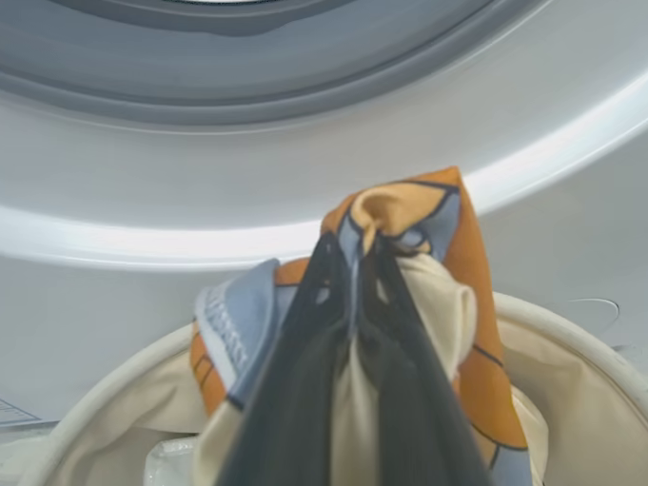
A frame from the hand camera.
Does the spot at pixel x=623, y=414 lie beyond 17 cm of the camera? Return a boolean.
true
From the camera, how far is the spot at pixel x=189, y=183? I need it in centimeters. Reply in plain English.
Along the camera's viewing axis, the spot at pixel x=189, y=183 is 24.2 cm out.
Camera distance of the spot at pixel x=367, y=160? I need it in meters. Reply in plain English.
In camera coordinates, the spot at pixel x=367, y=160 has a depth of 0.234 m.
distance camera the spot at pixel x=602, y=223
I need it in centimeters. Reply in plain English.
The spot at pixel x=602, y=223 sits 24.9 cm from the camera.
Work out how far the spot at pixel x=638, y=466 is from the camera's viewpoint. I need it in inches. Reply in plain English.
The spot at pixel x=638, y=466 is at a depth of 8.6 in.
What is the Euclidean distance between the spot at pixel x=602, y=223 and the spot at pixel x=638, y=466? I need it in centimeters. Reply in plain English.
The distance from the spot at pixel x=602, y=223 to the spot at pixel x=638, y=466 is 12.1 cm.
